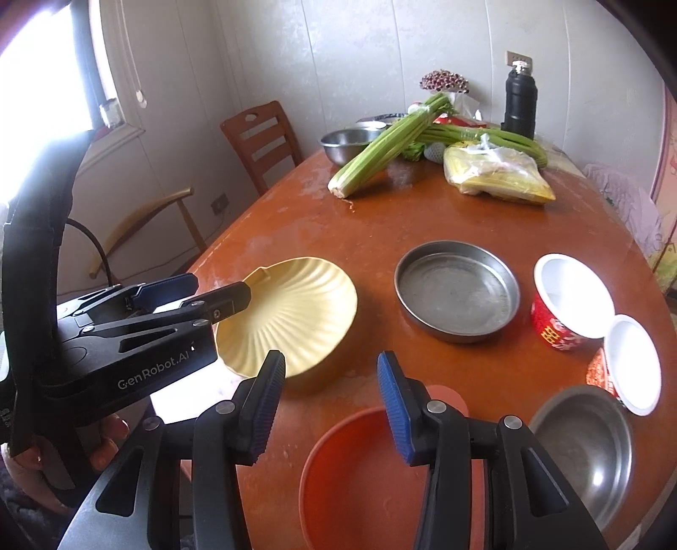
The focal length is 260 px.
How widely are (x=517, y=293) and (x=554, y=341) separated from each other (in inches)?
2.55

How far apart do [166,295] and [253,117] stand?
47.37 inches

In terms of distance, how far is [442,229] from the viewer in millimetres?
341

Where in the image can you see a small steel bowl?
(588, 443)

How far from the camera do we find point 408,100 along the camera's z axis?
2.914 ft

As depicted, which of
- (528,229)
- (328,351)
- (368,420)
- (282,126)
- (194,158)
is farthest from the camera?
(282,126)

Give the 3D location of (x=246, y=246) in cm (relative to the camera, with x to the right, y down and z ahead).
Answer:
(-13.4, -6.7, 38.4)

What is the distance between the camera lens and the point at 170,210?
0.88 meters

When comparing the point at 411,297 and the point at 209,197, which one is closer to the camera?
the point at 411,297

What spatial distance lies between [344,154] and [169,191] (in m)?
0.83

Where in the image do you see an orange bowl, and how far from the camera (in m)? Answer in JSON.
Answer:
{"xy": [359, 478], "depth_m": 0.156}

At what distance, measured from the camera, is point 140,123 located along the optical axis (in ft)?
2.10

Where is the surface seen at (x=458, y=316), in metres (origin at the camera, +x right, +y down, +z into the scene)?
(0.125, 0.027, 0.241)

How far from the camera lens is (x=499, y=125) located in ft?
2.58

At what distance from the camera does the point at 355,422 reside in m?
0.17

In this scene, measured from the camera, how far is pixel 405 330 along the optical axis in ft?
0.80

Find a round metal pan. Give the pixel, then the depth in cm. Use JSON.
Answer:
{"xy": [456, 290], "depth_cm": 26.4}

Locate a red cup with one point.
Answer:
[567, 304]

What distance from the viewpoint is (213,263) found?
0.37 metres

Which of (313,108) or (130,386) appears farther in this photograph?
(313,108)

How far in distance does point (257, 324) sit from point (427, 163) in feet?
1.61
